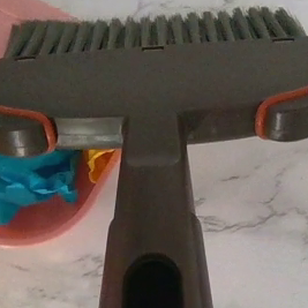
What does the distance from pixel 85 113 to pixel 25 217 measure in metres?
0.098

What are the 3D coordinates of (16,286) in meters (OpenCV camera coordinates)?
(-0.069, 0.067, 0.224)

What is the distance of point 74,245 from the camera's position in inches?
9.00

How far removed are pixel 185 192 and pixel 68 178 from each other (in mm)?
107

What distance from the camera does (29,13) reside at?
0.258m

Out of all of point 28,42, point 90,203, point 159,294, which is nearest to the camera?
point 159,294

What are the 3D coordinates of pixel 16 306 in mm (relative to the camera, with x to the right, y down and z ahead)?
(-69, 76, 221)

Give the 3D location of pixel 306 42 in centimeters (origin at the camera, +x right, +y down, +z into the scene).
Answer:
(5.6, -4.1, 17.1)

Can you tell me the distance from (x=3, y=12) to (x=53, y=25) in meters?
0.073

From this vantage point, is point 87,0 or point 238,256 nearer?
point 238,256

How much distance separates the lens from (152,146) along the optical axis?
13.6 centimetres

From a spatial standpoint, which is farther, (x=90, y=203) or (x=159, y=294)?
(x=90, y=203)

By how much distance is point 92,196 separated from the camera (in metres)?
0.225

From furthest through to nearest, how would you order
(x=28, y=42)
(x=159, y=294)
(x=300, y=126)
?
1. (x=28, y=42)
2. (x=300, y=126)
3. (x=159, y=294)

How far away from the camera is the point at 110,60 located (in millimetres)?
172

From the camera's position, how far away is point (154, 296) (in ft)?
0.293

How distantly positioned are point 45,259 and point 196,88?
124mm

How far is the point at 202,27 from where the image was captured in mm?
196

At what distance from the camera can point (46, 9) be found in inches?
10.18

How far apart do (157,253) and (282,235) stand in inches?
5.92

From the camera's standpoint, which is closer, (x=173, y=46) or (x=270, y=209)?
(x=173, y=46)

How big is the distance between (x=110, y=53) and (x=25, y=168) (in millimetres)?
72

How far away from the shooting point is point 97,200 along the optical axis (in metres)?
0.233
